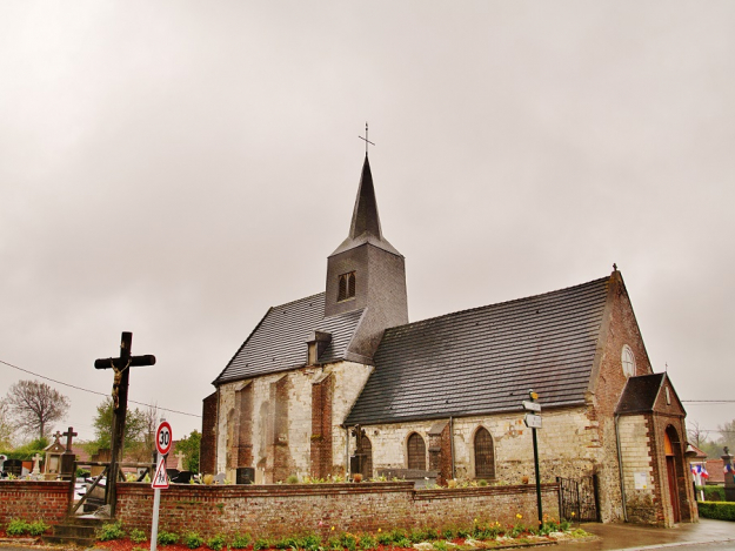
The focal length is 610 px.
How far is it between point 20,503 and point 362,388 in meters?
18.1

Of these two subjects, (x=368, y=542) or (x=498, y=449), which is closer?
(x=368, y=542)

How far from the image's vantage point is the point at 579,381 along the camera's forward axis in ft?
70.0

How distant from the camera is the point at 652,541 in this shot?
15979 mm

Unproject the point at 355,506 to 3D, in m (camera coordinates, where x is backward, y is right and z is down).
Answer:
(-13.48, -0.26, 5.10)

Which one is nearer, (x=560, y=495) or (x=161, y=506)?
(x=161, y=506)

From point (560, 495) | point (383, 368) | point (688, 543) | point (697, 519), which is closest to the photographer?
point (688, 543)

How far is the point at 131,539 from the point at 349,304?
2151cm

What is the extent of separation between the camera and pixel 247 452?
108 feet

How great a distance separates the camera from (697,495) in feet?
106

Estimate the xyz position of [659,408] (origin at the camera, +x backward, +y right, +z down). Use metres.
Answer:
(-21.36, 9.95, 4.55)

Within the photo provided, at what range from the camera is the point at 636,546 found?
14635 millimetres

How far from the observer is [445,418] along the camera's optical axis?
2447 cm

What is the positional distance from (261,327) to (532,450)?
22.1m

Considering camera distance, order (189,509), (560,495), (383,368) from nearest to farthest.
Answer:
(189,509) < (560,495) < (383,368)

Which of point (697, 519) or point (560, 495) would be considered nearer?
point (560, 495)

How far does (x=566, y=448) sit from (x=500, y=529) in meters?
6.30

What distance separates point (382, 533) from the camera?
1356 centimetres

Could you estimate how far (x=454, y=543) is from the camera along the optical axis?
14104 mm

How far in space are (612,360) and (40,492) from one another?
18.7 m

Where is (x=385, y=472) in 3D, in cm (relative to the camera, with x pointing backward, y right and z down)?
(-2085, 59, 671)

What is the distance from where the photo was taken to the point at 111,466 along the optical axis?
13.2 meters

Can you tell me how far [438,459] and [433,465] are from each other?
0.94ft
